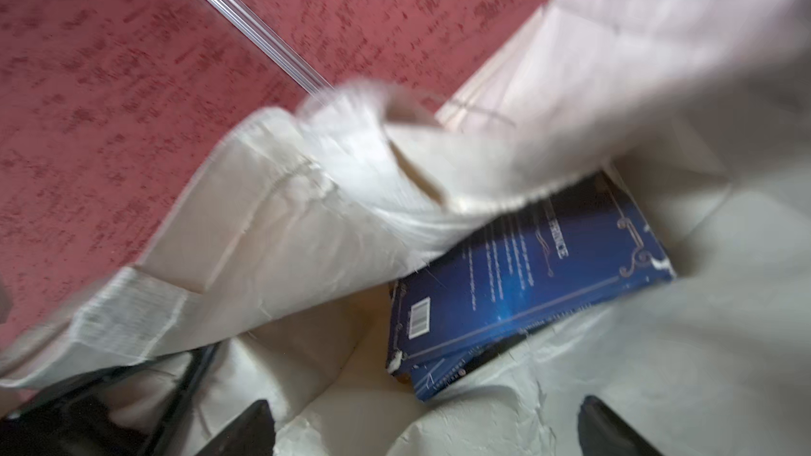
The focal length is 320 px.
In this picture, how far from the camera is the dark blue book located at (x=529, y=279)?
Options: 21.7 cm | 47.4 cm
21.7 cm
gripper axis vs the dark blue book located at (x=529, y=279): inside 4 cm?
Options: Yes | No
No
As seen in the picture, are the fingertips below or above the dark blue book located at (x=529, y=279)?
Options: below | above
below
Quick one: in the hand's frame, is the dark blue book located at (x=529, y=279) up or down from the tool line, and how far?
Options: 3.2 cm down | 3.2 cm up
3.2 cm down
